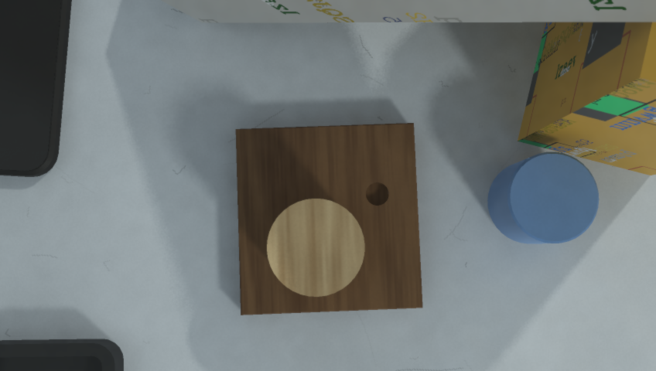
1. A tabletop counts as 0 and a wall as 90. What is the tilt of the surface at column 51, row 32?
about 0°
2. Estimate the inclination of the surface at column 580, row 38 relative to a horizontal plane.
about 90°
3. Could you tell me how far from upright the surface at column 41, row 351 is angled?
about 90°
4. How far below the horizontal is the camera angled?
about 85°
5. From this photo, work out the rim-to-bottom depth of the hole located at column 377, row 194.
about 0.4 centimetres
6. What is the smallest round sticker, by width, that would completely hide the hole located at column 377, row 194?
about 0.9 centimetres
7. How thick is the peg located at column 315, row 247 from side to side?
about 3.5 centimetres
